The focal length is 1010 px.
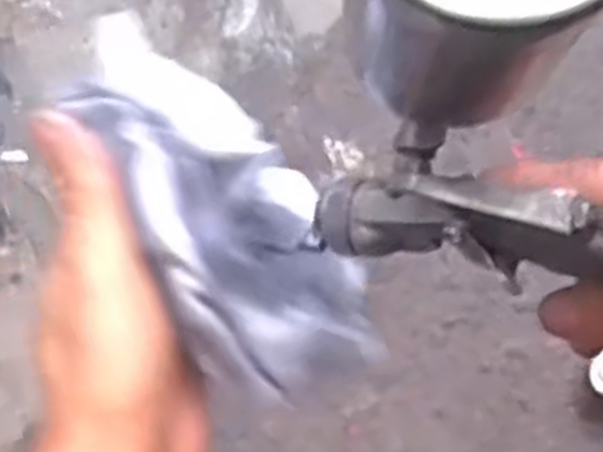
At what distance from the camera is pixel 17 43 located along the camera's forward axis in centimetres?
68.7

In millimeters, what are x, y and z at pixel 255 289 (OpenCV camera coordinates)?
(-18, 24, 375)

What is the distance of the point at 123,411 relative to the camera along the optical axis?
33.1cm

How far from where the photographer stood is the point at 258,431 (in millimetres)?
652

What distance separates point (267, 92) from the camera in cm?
69.9

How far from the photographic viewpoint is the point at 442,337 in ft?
2.212

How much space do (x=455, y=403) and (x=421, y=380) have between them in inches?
1.05

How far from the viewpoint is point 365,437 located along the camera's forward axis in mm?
662

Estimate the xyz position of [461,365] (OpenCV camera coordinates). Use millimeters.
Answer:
(103, 91, 674)

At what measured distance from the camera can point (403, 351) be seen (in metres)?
0.672

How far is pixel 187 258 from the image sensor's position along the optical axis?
335mm

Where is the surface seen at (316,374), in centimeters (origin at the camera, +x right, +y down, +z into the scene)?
(0.5, 5.7, 39.0)

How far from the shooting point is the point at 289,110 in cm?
70.0
